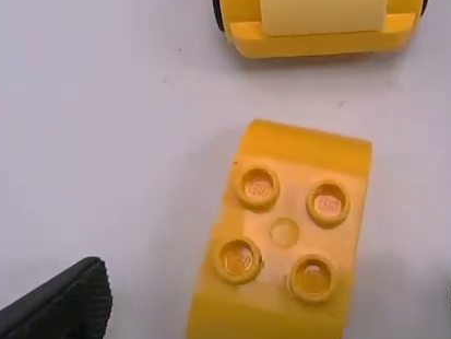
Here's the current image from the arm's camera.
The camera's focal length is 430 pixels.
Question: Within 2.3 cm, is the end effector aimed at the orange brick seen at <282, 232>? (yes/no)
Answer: yes

